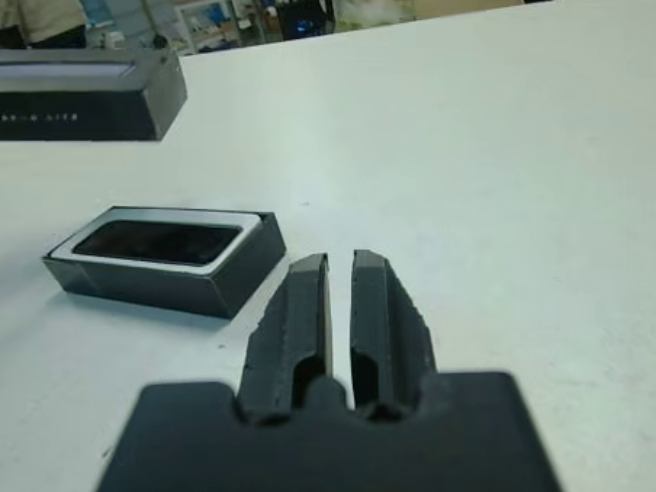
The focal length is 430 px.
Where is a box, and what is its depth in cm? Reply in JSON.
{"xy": [164, 283], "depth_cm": 17.5}
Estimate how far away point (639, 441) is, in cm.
10.1
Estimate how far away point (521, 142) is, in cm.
24.5
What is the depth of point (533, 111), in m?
0.28
